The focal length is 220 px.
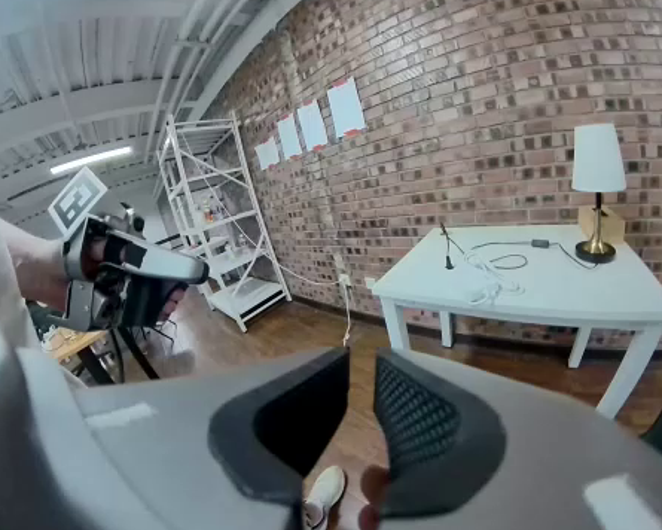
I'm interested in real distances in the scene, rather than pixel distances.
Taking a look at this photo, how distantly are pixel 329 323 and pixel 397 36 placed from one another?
1.995m

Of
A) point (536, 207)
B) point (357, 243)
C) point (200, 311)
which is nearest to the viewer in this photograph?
point (536, 207)

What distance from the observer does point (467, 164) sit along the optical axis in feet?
2.658

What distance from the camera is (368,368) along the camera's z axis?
1.345m

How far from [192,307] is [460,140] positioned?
11.849 feet

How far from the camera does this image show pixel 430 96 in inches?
30.45

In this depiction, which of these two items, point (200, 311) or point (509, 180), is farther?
point (200, 311)

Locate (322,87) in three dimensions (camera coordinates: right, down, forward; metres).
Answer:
(-0.087, -1.074, 1.126)

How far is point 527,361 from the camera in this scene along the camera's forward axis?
91.5cm

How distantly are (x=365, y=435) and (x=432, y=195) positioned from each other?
1.222 meters

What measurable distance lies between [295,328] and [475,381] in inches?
79.27

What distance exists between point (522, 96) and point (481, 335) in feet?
4.089

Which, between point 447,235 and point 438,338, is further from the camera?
point 438,338

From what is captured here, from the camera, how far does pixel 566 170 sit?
53.7cm

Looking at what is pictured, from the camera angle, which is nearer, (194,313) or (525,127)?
(525,127)

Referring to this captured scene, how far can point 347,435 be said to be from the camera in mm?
992

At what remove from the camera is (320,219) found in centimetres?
162.8

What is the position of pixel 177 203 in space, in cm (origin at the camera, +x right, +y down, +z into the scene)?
(-173.7, -64.2, 226.4)

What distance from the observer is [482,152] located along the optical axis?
0.744 meters

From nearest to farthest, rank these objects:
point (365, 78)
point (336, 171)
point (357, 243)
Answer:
point (365, 78)
point (336, 171)
point (357, 243)

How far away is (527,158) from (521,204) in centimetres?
19.9

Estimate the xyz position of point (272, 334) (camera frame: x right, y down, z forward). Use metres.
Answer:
(-0.518, 0.615, 1.984)

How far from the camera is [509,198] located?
0.747 metres
